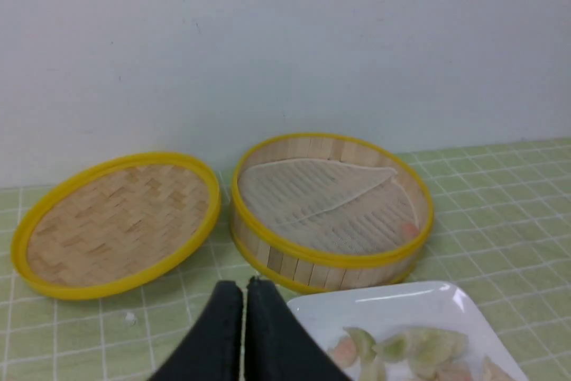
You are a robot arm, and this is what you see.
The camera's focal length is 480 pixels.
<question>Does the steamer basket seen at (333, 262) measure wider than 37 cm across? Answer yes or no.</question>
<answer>No</answer>
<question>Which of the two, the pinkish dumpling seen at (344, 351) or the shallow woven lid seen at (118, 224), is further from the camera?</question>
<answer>The shallow woven lid</answer>
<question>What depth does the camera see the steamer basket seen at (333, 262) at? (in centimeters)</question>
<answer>52.2 cm</answer>
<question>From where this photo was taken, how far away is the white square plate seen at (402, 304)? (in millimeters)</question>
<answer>548 mm</answer>
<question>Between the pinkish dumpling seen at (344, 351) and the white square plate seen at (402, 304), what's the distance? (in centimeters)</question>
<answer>9.8 cm</answer>
